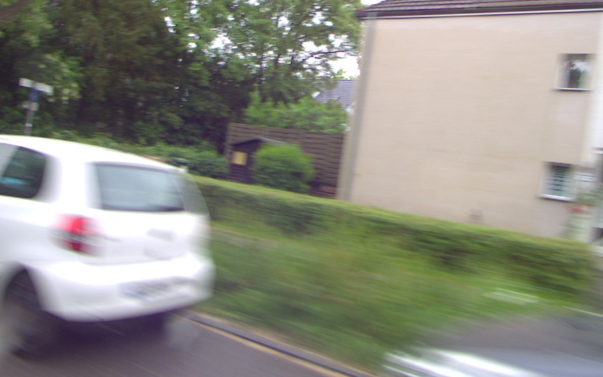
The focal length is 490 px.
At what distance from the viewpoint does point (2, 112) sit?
55.0 ft

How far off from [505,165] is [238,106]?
16622 mm

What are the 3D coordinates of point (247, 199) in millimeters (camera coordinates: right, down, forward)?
(-1195, 217, 10599)

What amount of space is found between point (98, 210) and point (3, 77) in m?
16.5

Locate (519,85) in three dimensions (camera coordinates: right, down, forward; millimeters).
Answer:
(5623, -2579, 12882)

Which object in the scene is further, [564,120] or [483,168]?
[483,168]

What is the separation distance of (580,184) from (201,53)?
14274 millimetres

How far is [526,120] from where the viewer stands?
12.8 m

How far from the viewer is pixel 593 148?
12.1 metres

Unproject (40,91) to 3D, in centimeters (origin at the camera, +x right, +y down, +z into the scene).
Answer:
(-775, -276, 1397)

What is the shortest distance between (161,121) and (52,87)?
6.69m

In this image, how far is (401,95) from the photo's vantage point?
14.4m

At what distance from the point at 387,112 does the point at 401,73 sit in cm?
115

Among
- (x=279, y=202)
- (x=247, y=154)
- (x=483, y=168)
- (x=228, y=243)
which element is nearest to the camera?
(x=228, y=243)

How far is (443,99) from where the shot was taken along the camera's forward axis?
45.3 ft

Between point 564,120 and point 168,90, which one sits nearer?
point 564,120

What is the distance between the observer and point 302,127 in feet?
73.1

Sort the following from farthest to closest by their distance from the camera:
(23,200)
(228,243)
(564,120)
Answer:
(564,120) → (228,243) → (23,200)

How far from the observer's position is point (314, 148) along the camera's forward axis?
18.5 m

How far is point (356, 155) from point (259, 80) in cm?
1447

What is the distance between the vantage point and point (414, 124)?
1422cm

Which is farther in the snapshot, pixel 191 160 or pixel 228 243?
pixel 191 160

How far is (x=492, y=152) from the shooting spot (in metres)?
13.2
